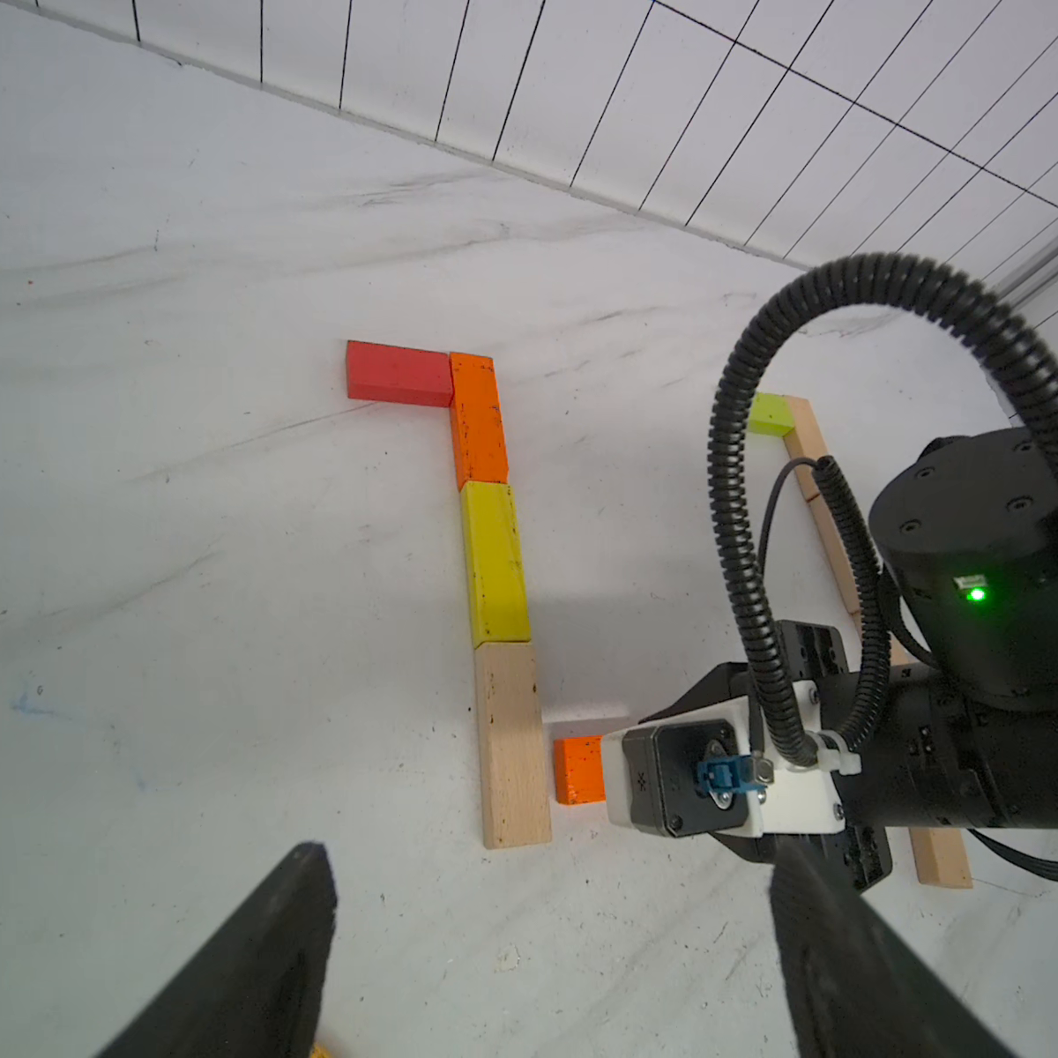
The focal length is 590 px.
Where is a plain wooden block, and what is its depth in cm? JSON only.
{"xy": [506, 670], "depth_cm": 30.0}
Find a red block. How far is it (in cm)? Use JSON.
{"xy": [406, 376], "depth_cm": 35.0}
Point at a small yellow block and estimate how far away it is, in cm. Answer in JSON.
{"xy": [488, 501], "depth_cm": 33.6}
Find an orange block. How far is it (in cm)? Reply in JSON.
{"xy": [477, 420], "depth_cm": 35.5}
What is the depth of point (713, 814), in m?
0.190
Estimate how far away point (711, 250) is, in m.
0.570
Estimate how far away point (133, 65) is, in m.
0.380
